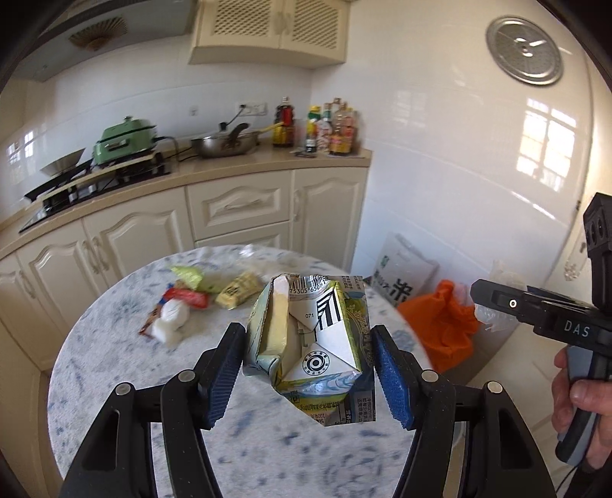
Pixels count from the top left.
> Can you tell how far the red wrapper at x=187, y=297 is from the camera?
12.8 inches
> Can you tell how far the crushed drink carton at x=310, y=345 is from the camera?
3.8 inches
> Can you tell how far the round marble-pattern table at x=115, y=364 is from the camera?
8.9 inches
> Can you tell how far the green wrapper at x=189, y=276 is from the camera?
12.6 inches
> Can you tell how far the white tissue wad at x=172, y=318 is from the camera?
11.1 inches
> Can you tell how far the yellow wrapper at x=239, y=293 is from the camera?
13.2 inches
